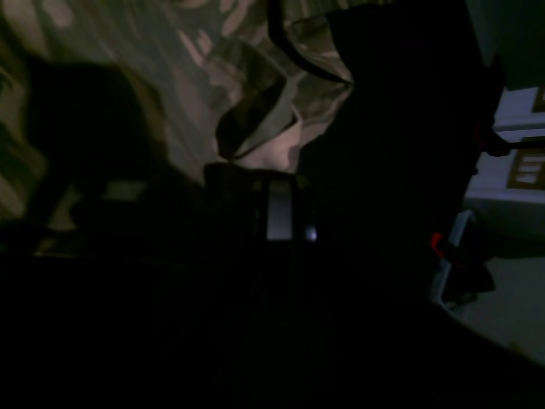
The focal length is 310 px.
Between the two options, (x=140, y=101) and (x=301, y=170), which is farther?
(x=301, y=170)

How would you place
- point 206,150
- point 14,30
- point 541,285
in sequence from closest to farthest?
point 14,30, point 206,150, point 541,285

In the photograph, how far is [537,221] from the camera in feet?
4.810

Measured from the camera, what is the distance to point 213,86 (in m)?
0.236

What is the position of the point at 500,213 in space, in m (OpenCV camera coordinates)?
(1.222, 0.050, 1.604)

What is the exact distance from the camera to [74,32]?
0.185 metres

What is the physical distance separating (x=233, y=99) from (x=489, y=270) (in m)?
1.948

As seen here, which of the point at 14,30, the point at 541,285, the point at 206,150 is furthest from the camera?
the point at 541,285

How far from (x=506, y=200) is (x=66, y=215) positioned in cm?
184.2

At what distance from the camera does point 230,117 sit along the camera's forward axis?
245 mm

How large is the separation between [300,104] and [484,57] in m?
0.537

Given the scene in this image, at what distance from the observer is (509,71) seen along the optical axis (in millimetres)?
634

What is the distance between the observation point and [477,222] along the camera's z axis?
1.797 meters

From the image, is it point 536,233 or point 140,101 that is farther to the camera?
point 536,233

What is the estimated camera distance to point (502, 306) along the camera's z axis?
152.8 centimetres

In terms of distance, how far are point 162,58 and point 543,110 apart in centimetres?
200.2

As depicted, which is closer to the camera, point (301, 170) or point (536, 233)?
point (301, 170)

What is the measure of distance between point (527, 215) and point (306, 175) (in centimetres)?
169.0

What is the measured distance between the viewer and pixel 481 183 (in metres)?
1.662

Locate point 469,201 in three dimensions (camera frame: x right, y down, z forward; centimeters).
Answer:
(110.8, -1.8, 169.1)

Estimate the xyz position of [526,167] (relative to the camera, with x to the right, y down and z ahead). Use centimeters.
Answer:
(128.5, -18.5, 150.5)

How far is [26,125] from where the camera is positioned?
17.4cm

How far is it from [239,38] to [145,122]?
10.6cm
